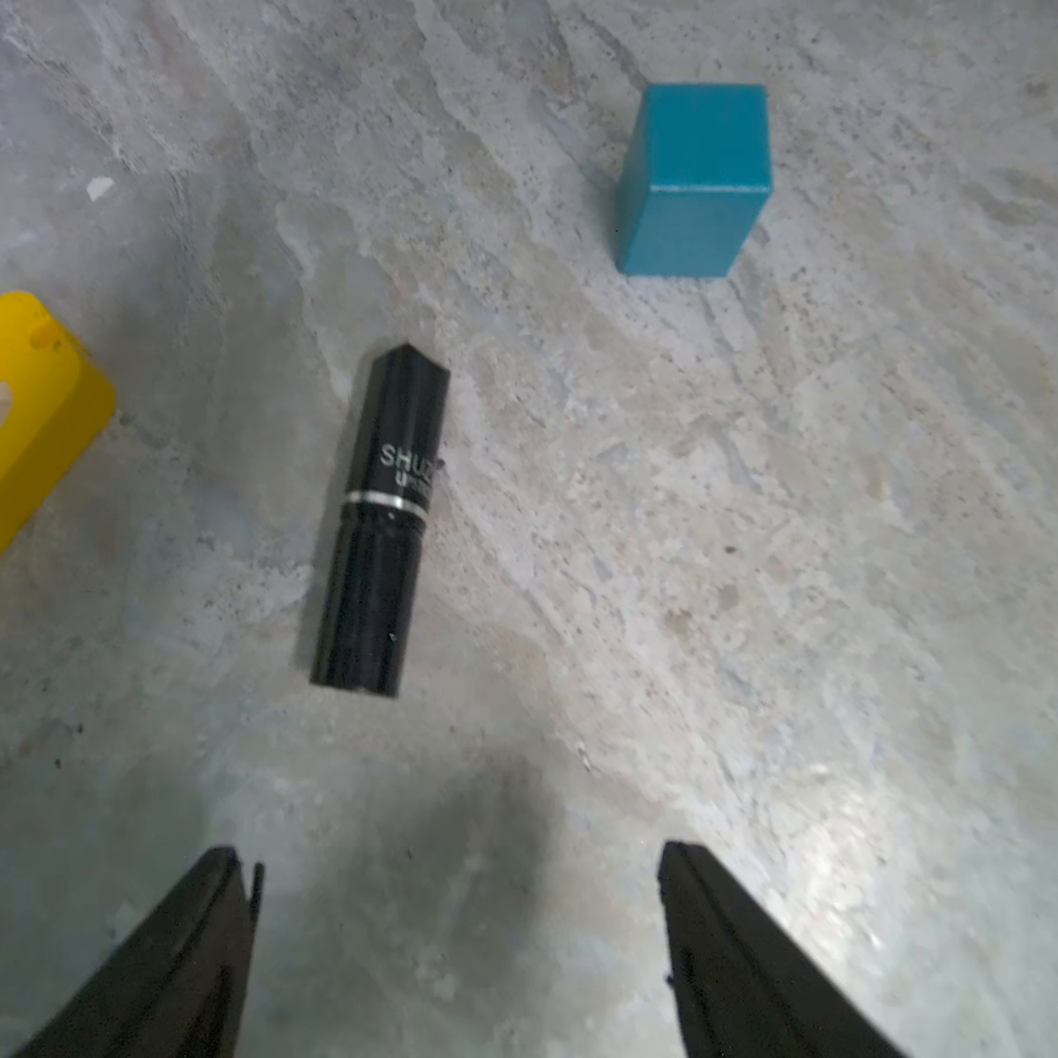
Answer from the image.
The loose lipstick near (x=378, y=523) — how wide is it in reality (cm)? Tell me briefly.

Best guess: 2.0 cm.

Where along the depth axis is the table near (x=900, y=549), counting from the camera (cm)? Tell me briefly.

Estimated at 14.3 cm.

Depth to the loose lipstick near (x=378, y=523), please. Give it in cm. Tell me briefly.

Depth: 13.1 cm.

If I'm looking through this camera, how far away is the teal block near (x=695, y=178) (cm)? Tell me briefly.

About 13.8 cm from the camera.

